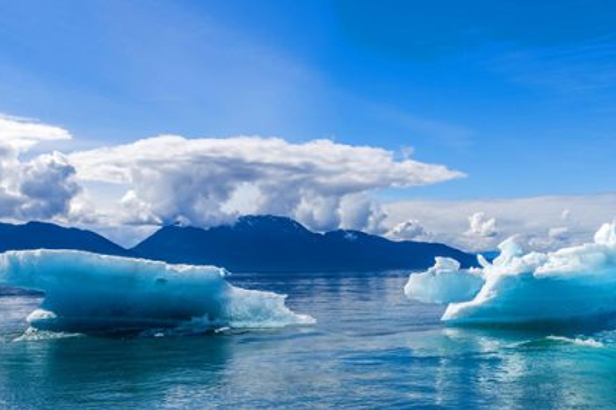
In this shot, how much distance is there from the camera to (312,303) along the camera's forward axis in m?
51.4

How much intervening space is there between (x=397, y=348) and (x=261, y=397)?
10495 millimetres

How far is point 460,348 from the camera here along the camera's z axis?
78.7ft

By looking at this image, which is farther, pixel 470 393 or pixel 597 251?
pixel 597 251

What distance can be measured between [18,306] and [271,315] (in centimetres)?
2700

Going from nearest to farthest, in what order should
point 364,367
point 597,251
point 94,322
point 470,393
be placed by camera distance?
point 470,393 → point 364,367 → point 597,251 → point 94,322

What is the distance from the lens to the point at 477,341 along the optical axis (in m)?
26.2

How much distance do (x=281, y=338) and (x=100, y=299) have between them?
346 inches

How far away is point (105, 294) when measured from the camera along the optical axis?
28.7m

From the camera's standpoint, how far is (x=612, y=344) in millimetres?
24755

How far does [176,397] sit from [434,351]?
11.5m

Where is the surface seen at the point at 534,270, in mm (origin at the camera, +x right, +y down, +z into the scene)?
(10253, 2984, 26677)

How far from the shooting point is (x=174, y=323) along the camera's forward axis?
30685mm

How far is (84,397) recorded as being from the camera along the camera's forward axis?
15.7 meters

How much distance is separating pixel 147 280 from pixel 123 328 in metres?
3.38

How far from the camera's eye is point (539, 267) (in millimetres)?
27693

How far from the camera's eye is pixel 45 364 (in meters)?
21.1

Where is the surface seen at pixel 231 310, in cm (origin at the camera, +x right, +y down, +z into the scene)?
(-402, 563, 3167)

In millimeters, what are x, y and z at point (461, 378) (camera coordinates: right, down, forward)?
(4617, 5241, 17541)

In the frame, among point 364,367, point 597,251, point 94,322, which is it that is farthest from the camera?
point 94,322

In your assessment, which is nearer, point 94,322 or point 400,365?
point 400,365

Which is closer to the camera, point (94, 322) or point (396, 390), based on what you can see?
point (396, 390)

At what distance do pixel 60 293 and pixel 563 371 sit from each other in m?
22.1
